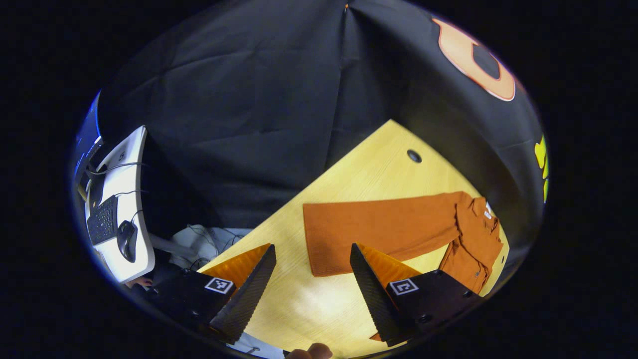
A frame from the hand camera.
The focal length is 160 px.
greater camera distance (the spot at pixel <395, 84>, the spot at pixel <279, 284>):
the spot at pixel <395, 84>
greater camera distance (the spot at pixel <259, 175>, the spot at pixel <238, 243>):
the spot at pixel <259, 175>
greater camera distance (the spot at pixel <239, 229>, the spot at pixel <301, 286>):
the spot at pixel <239, 229>
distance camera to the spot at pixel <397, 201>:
0.282 m
